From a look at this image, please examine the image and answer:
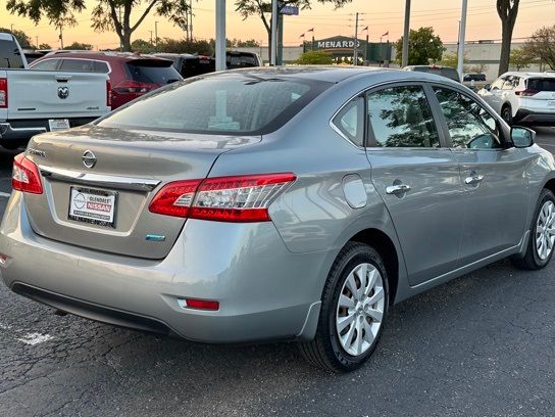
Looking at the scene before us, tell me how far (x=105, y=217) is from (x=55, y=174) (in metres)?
0.42

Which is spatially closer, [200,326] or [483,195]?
[200,326]

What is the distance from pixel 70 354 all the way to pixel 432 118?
2.63 metres

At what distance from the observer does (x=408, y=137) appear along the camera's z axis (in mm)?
4110

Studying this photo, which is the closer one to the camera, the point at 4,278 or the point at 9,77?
the point at 4,278

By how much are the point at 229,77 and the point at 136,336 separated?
1.71 meters

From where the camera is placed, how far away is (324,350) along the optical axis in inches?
136

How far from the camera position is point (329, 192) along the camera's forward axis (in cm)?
333

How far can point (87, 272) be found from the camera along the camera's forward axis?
125 inches

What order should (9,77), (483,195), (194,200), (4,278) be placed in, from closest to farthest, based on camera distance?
(194,200), (4,278), (483,195), (9,77)

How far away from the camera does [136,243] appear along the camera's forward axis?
10.1ft

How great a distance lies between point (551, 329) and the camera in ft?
14.4

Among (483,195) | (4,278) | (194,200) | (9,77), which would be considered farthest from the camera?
(9,77)

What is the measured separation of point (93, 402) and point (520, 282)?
3.54 metres

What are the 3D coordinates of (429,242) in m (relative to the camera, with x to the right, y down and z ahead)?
(0.92, 0.21, 4.12)

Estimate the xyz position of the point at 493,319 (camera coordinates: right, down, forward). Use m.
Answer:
(1.44, 0.74, 4.56)

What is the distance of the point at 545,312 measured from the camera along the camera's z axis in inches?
186

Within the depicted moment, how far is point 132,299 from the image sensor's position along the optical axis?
3.06m

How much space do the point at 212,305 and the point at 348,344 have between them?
964mm

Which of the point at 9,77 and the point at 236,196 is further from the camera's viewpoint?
the point at 9,77

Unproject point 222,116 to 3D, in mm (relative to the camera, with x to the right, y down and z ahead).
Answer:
(-301, -510, 3732)

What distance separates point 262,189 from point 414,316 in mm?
1999

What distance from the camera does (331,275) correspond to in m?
3.39
